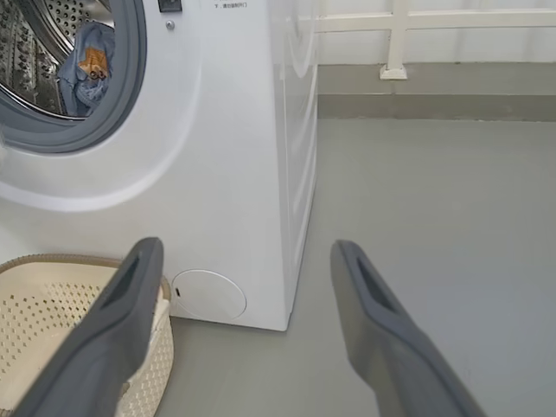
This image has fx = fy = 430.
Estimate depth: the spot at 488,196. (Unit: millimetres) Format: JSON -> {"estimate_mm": 892}
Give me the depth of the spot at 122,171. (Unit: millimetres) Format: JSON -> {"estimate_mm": 499}
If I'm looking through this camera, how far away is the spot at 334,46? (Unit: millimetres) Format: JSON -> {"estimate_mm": 1218}
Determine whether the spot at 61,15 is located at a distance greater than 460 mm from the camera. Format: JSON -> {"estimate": true}
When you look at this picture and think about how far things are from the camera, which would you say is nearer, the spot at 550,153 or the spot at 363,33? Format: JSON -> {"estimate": "spot at 550,153"}
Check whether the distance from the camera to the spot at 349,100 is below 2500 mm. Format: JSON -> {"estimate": true}
